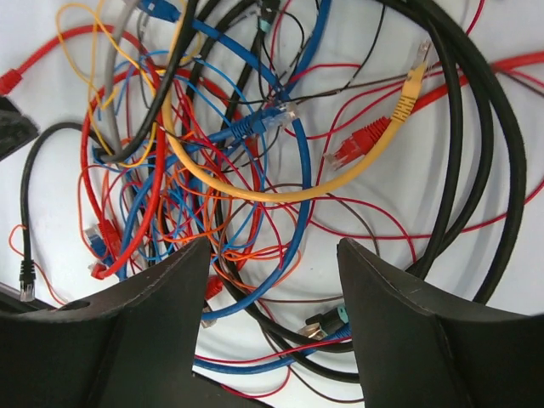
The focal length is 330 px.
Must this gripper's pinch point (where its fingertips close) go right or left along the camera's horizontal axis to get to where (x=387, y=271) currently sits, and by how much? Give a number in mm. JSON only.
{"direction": "right", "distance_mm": 35}

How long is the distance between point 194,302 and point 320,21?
179 mm

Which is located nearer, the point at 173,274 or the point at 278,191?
the point at 173,274

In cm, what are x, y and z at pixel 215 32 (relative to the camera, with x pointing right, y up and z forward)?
(-3.9, 11.2, 21.3)

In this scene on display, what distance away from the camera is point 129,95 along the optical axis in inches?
10.86

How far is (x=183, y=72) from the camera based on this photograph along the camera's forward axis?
0.241 meters

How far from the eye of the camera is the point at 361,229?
22.3 centimetres

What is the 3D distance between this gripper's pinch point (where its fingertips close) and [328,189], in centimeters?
6.6

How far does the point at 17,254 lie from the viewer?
0.384 m

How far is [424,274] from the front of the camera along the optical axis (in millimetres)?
194

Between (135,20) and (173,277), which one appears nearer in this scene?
(173,277)

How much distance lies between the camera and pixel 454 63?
0.166 m

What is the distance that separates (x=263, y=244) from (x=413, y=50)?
161 mm

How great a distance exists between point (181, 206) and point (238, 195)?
69 mm

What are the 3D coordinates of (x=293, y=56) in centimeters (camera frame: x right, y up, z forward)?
(1.2, 9.8, 21.7)

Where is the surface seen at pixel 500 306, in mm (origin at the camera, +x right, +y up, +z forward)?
(136, -61, 199)

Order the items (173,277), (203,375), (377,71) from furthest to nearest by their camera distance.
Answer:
(203,375) → (377,71) → (173,277)

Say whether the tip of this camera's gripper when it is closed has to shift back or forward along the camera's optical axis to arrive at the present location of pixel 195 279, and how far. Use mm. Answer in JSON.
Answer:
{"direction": "back", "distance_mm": 29}

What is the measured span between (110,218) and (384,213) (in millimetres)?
247

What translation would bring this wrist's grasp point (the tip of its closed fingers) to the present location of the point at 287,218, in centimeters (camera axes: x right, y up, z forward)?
(1.0, 0.8, 9.0)

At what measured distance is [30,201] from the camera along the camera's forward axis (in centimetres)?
35.7

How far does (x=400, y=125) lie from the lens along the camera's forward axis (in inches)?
7.30

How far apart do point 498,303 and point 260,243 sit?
0.522ft

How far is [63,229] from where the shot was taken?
34.4 cm

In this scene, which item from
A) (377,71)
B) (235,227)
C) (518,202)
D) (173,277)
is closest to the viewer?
(173,277)

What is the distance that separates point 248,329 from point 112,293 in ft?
0.683

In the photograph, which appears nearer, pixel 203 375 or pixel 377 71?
pixel 377 71
